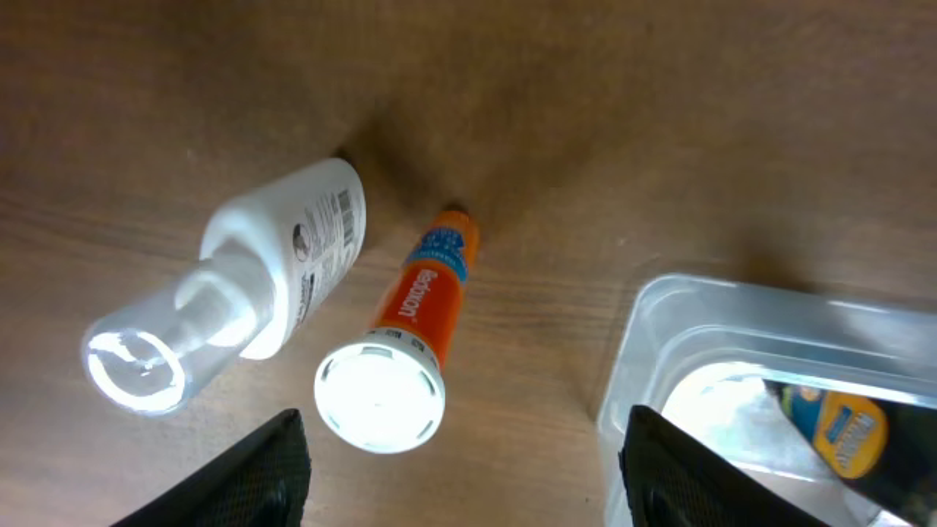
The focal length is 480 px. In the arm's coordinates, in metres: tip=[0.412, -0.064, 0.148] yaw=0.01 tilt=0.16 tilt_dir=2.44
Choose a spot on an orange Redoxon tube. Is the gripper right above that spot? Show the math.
Orange Redoxon tube: at (378, 378)
Spot straight below the gripper: (505, 224)
Offset right in the picture ≈ -0.025 m
Offset up in the picture ≈ -0.004 m
Picture right, in the arm's axes = (cos(yaw), sin(yaw)) = (cos(0.01), sin(0.01)) = (1.000, 0.010)
Picture up, in the arm's axes = (-sin(yaw), cos(yaw)) = (-0.010, 1.000)
Move = offset right * picture right + offset up * picture up = -0.025 * (1.000, 0.010) + (-0.004) * (-0.010, 1.000) = (-0.025, -0.004) m
New position = tip + move = (0.412, -0.064) + (-0.025, -0.004) = (0.387, -0.068) m
Length of the move = sqrt((-0.025)^2 + (-0.004)^2) = 0.025 m
Lined up (within 0.02 m)? 0.025 >= 0.02, so no
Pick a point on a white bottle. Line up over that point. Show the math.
White bottle: at (284, 233)
Spot straight below the gripper: (505, 224)
Offset right in the picture ≈ -0.072 m
Offset up in the picture ≈ 0.018 m
Picture right, in the arm's axes = (cos(yaw), sin(yaw)) = (cos(0.01), sin(0.01)) = (1.000, 0.010)
Picture up, in the arm's axes = (-sin(yaw), cos(yaw)) = (-0.010, 1.000)
Move = offset right * picture right + offset up * picture up = -0.072 * (1.000, 0.010) + 0.018 * (-0.010, 1.000) = (-0.072, 0.017) m
New position = tip + move = (0.412, -0.064) + (-0.072, 0.017) = (0.340, -0.047) m
Length of the move = sqrt((-0.072)^2 + 0.017^2) = 0.074 m
Lined up before the move (within 0.02 m)? 0.074 >= 0.02, so no
